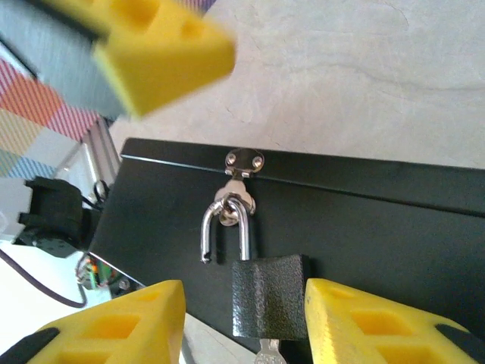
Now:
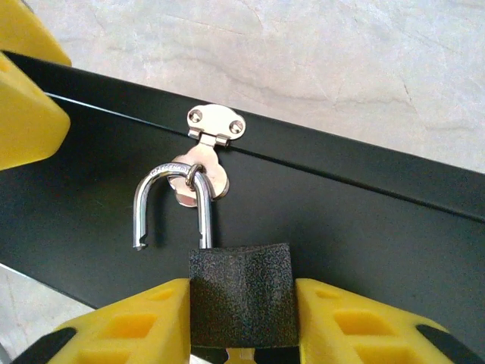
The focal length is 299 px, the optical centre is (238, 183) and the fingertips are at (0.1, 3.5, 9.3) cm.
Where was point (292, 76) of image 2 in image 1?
[441, 67]
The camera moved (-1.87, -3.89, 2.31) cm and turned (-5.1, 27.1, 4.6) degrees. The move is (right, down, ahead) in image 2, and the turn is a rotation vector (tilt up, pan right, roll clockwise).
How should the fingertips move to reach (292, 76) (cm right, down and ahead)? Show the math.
In image 1: (441, 67)
Lens distortion: small
Corrected for the turn = (441, 67) rotated by (5.1, -27.1, -4.6) degrees = (270, 48)
Parallax in y = 48 - 76 = -28 px
Pixels from centre = 48 - 183 = -135 px
Depth = (focal length * move down - pixels from centre * move ahead) / parallax = (299 * (-3.89) - (-135) * 2.31) / (-28) = (-1163.11 - (-311.85)) / (-28) = -851.26 / (-28) = 30.4 cm
Right of the camera = (x - centre x) * depth / focal length = (292 - 238) * 30.4 / 299 = 5.5 cm
Down from the camera = (y - centre y) * depth / focal length = (76 - 183) * 30.4 / 299 = -10.9 cm
From the fingertips = (right, down, depth) - fingertips = (5.5, -10.9, 30.4) - (0.1, 3.5, 9.3) = (5.4, -14.4, 21.1) cm
Would closing now pinch that exact spot? no
